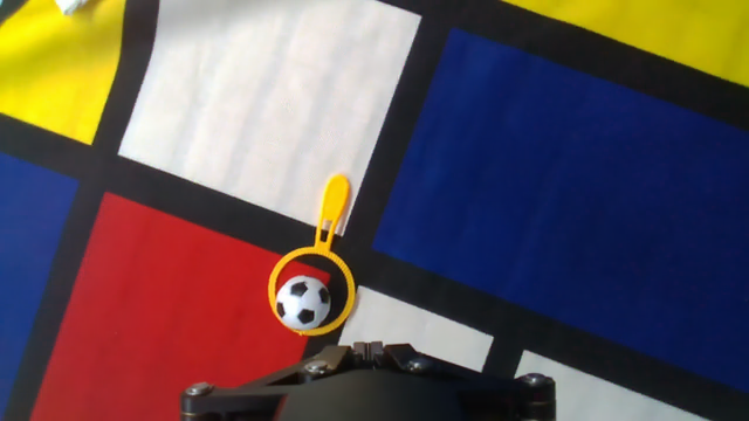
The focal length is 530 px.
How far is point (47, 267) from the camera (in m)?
0.376
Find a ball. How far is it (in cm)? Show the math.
Position in the image: (302, 297)
Edge pixels: (303, 276), (303, 330)
Span in pixels = 330 − 276 = 54 px
Physical span ≈ 3.4 cm
Depth = focal length × physical span ÷ span in pixels = 530 × 3.4 ÷ 54 = 33.4 cm
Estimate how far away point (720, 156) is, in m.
0.344
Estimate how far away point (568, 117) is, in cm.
35.0
